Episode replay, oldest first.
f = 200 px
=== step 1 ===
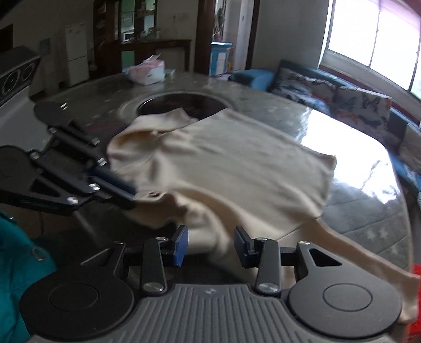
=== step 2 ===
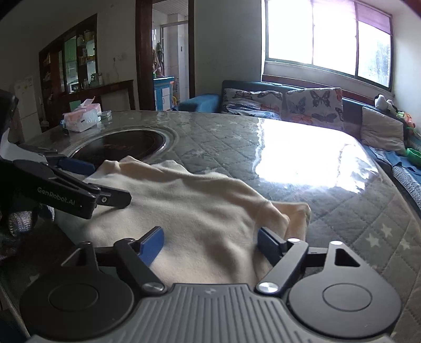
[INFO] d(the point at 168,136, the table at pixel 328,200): 35 cm
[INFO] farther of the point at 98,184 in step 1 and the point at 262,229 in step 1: The point at 262,229 in step 1
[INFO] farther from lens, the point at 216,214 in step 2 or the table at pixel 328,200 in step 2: The table at pixel 328,200 in step 2
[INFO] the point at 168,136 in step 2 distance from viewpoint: 43 cm
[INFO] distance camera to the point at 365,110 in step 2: 139 cm
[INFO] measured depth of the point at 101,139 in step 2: 44 cm
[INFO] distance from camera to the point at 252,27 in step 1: 161 cm
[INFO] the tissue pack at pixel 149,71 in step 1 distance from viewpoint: 57 cm
